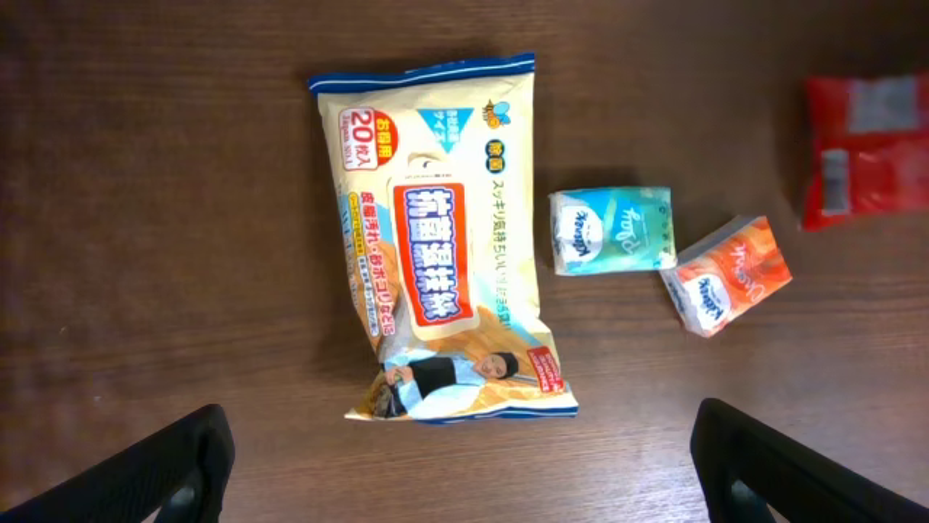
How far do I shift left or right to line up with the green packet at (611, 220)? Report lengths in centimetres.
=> Right by 9.3 cm.
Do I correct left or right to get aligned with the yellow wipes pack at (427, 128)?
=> Left.
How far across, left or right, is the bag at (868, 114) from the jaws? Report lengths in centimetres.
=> Right by 28.2 cm.
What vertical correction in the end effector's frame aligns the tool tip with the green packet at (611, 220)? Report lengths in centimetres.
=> Down by 3.4 cm.
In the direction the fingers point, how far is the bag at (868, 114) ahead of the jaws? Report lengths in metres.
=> 0.267 m.
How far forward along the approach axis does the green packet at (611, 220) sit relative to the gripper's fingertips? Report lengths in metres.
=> 0.207 m.
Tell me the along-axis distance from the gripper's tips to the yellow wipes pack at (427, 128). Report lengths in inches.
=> 8.3 in.
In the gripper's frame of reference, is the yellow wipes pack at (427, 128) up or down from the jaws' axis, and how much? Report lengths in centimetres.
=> Up by 2.1 cm.
